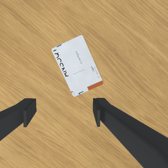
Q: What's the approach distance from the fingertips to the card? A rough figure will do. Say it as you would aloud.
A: One hundred eighteen millimetres
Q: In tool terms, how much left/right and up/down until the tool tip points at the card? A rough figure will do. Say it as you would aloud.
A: Right: twelve millimetres / up: twenty-three millimetres
